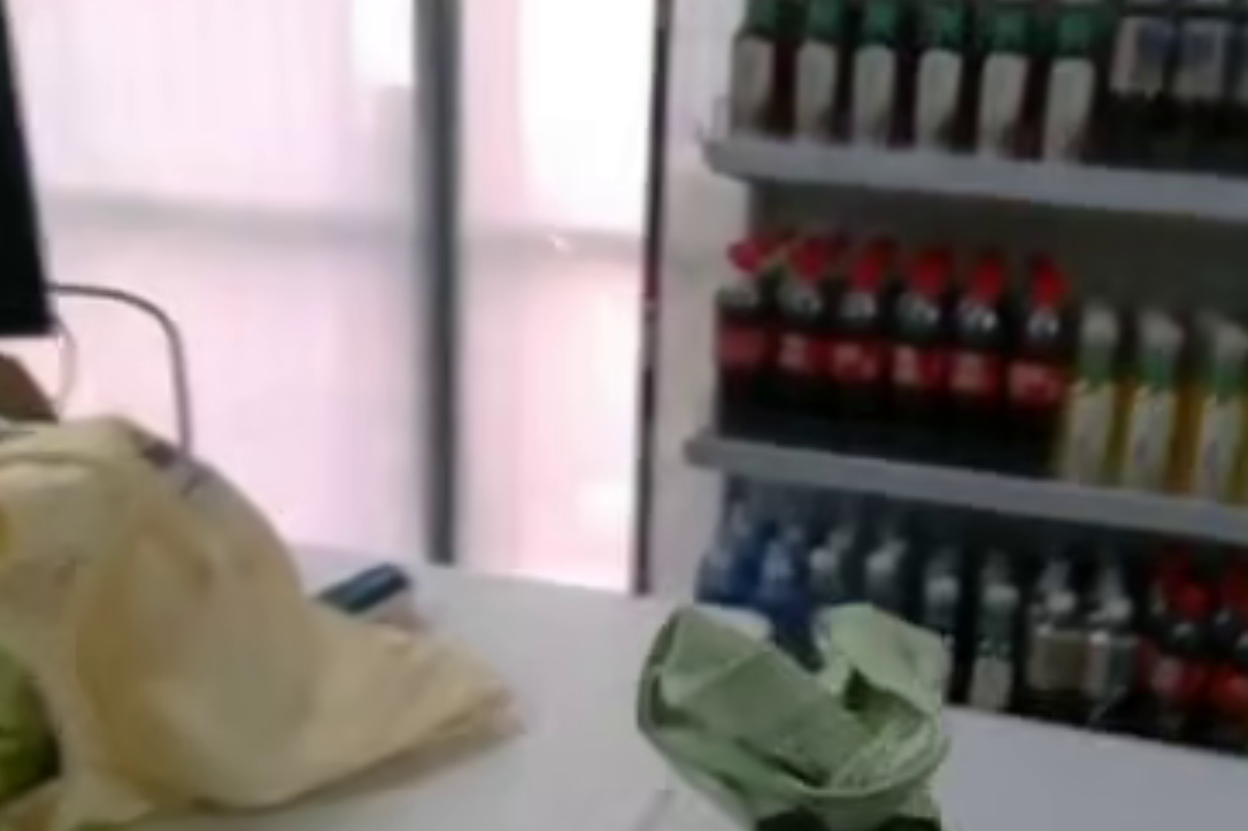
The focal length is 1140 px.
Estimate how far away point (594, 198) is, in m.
2.09
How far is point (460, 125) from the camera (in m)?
2.10
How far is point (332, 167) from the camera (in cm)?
214.8
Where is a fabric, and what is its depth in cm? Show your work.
Location: (229, 698)
Edge pixels: (110, 423), (236, 806)
Apparent size = √((236 - 110)² + (806 - 423)²) = 403 px
Real size ≈ 16.6 cm
Depth = focal length · real size / apparent size = 1140 · 16.6 / 403 = 47.0 cm
